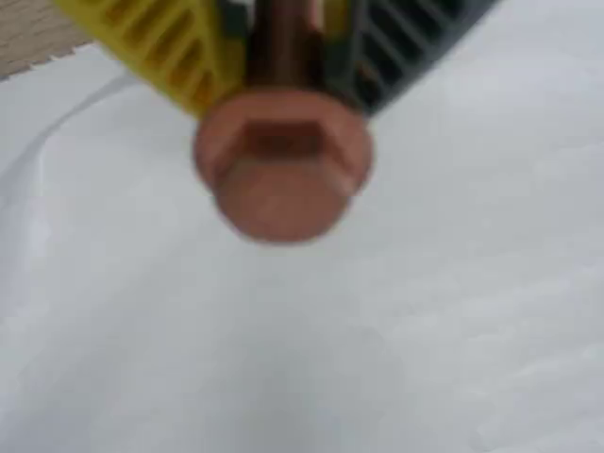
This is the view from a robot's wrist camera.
> Give me the range from the camera to the spot at [577, 412]. Use centimetres.
About 23.8 centimeters.
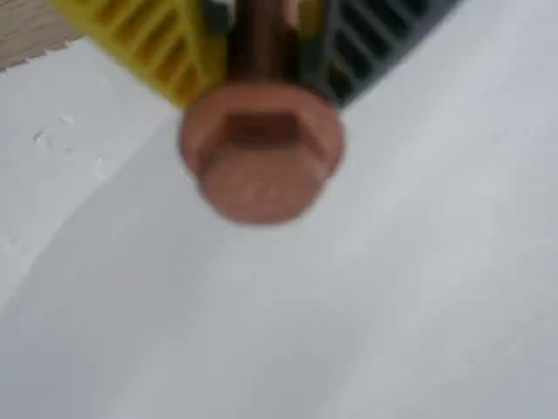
> Give me the range from the camera to the spot at [304, 375]. Use centimetres.
About 26.8 centimeters.
